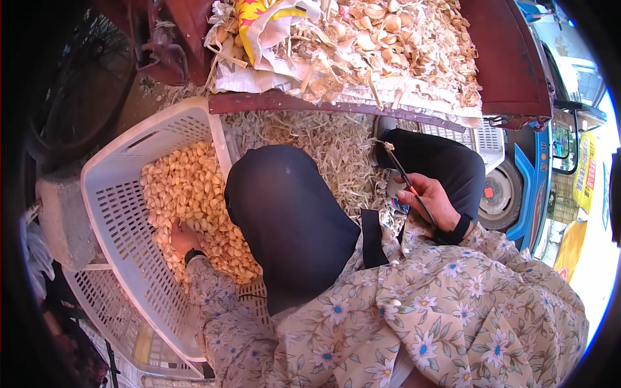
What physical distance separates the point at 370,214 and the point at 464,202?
0.220 m

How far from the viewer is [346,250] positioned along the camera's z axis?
0.871 ft

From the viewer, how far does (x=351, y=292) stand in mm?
183

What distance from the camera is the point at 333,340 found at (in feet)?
0.490

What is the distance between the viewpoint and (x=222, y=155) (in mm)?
260

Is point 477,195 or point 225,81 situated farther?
point 477,195

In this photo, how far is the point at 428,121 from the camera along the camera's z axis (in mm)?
317

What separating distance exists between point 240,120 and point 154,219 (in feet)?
1.254

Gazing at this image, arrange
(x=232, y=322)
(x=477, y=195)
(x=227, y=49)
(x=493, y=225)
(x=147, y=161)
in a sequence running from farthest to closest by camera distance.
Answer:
(x=493, y=225) → (x=147, y=161) → (x=477, y=195) → (x=232, y=322) → (x=227, y=49)

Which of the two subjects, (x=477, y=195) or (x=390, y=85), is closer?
(x=390, y=85)

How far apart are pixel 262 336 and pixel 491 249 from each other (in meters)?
0.369

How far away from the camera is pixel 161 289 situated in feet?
1.172

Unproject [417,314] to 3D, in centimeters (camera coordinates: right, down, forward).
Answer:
(7.1, 8.7, 11.8)

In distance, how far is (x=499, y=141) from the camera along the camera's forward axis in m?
0.720

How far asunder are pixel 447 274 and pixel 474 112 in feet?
1.170

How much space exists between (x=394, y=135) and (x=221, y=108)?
57.1cm

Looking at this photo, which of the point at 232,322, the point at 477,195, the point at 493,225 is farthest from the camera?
the point at 493,225

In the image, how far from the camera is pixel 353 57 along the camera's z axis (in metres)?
0.197

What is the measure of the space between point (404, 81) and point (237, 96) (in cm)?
22.6

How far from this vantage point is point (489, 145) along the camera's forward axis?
791 mm

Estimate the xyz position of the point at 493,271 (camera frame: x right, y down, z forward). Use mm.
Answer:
(186, 80, 144)

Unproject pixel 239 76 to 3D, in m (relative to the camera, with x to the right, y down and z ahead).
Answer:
(-0.085, -0.124, 0.163)

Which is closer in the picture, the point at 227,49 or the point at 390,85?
the point at 227,49
